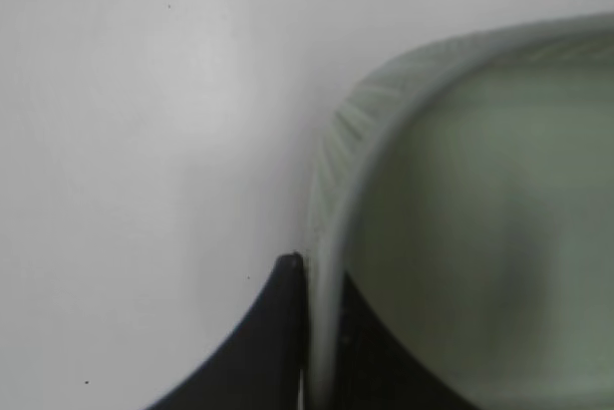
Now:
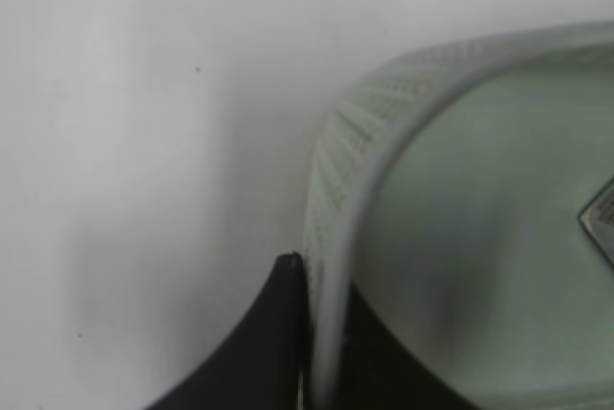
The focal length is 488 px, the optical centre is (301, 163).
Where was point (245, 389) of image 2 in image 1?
on the gripper
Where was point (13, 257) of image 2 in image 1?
[68, 150]
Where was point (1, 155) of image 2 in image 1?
[51, 78]
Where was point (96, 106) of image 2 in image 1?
[108, 36]
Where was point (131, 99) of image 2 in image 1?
[130, 28]
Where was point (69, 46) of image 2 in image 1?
out of view
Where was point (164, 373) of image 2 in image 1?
[182, 228]
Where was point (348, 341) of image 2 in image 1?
on the gripper
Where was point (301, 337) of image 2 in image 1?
on the gripper
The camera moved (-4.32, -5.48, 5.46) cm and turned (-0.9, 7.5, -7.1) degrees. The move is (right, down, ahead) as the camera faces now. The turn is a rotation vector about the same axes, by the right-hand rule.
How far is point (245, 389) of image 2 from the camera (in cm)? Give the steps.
In image 1: it moves with the camera, so can't triangulate
Depth ≈ 6.7 cm
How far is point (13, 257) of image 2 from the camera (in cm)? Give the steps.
In image 1: (68, 150)
Lens distortion: small
Corrected for the turn = (68, 150) rotated by (0.9, -7.5, 7.1) degrees = (-12, 106)
Shift in y = 106 - 257 = -151 px
Pixels from centre = 106 - 163 = -57 px
Depth = (focal length * move down - pixels from centre * move ahead) / shift = (488 * (-5.48) - (-57) * 5.46) / (-151) = (-2674.24 - (-311.22)) / (-151) = -2363.02 / (-151) = 15.6 cm
